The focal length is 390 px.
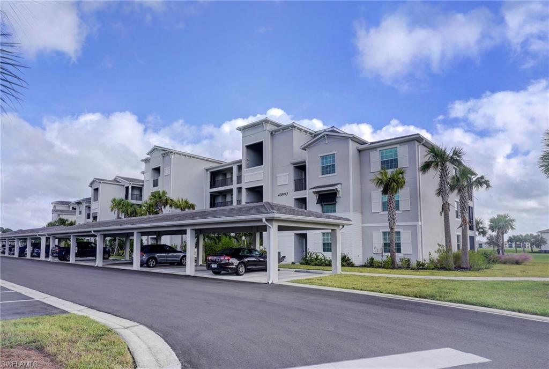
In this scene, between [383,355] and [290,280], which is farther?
[290,280]

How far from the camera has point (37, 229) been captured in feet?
148

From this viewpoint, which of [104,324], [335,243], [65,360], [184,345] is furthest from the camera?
[335,243]

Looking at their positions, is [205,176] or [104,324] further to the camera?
[205,176]

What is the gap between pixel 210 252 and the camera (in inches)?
1249

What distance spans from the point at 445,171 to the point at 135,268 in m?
21.2

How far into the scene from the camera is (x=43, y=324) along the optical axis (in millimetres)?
7902

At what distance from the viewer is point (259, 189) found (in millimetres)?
38312

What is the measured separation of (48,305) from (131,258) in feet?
97.7

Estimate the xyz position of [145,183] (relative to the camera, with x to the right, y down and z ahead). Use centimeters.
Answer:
(-1600, -10, 4822)

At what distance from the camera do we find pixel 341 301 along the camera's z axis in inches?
455

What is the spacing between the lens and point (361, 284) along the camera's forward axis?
51.3ft

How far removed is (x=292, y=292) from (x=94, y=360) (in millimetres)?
8796

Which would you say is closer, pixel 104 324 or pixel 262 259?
pixel 104 324

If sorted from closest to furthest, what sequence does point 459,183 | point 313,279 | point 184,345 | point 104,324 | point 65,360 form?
point 65,360 < point 184,345 < point 104,324 < point 313,279 < point 459,183

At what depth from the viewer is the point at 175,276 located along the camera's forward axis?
2020cm

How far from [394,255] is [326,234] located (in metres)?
6.22

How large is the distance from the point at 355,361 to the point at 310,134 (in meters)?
31.7

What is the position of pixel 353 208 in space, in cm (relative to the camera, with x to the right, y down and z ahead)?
(594, 179, 2917)

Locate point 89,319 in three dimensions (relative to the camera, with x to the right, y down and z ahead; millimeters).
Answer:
(-4114, 3015, 8656)

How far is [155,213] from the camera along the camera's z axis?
40062 mm

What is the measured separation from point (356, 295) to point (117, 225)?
20.0m

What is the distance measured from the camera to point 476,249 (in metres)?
39.4
